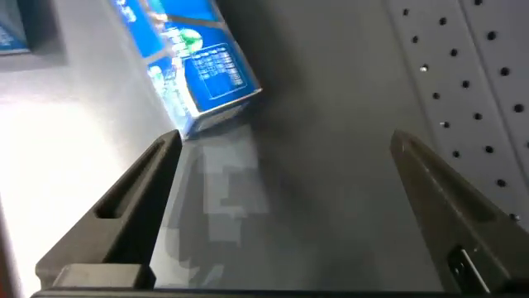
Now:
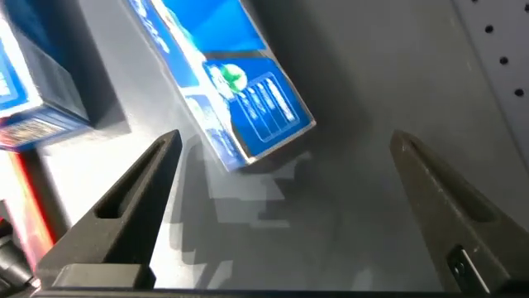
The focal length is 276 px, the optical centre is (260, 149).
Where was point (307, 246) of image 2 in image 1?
[240, 215]
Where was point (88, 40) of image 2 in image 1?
out of view
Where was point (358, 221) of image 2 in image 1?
[292, 200]
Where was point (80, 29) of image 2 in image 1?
out of view
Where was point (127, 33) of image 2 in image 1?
out of view
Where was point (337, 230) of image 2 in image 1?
[271, 205]
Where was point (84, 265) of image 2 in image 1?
on the gripper
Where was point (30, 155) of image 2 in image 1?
out of view
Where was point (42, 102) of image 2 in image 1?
out of view
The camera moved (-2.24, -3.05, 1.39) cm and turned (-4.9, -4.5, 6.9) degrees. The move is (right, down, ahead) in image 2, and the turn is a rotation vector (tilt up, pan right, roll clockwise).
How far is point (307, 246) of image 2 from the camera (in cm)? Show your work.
Same point in image 1: (240, 215)
Lens distortion: small
Without the rotation = (240, 215) rotated by (4.9, 4.5, -6.9) degrees = (268, 191)
Disparity in y = 191 - 246 = -55 px
Pixels from centre = 191 - 149 = 42 px
Depth = (focal length * move down - pixels from centre * move ahead) / disparity = (276 * (-3.05) - 42 * 1.39) / (-55) = (-841.8 - 58.38) / (-55) = -900.18 / (-55) = 16.4 cm
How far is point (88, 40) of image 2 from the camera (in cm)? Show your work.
Same point in image 1: out of view, so can't triangulate
Depth by eye ~ 15.1 cm
